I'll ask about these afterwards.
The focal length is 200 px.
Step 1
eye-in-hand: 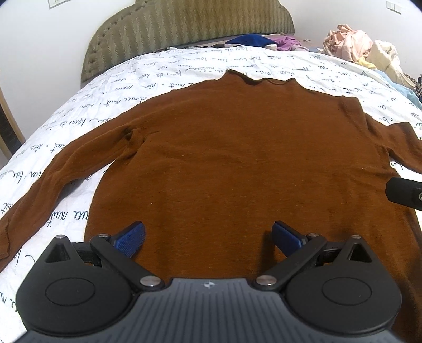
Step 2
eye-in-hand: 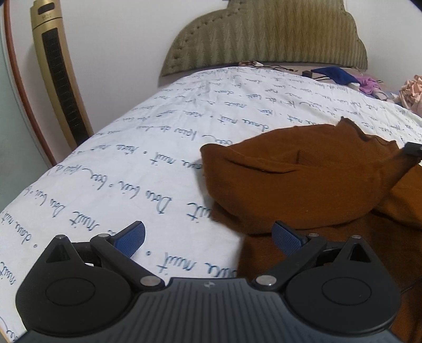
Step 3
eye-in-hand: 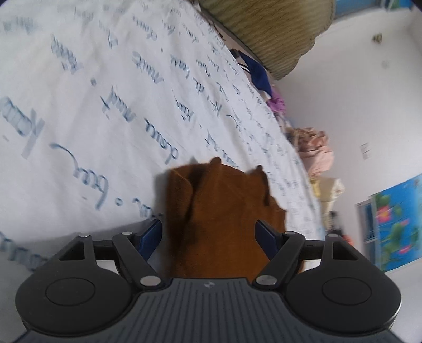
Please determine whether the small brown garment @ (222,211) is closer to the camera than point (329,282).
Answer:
No.
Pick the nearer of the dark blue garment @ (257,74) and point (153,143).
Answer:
Going with point (153,143).
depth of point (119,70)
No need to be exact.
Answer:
Estimated at 15 cm.
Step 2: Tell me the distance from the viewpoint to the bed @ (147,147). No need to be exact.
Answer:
Approximately 30 cm.
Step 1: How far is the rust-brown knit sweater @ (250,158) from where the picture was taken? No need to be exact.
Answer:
About 22 cm from the camera.
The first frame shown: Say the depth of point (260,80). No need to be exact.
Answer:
Depth: 37 cm.
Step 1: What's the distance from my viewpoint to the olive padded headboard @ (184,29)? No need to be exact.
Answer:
I'd say 104 cm.
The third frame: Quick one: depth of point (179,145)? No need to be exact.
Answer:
Point (179,145) sits about 21 cm away.
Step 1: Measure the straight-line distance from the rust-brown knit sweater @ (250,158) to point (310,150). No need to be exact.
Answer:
It comes to 8 cm.
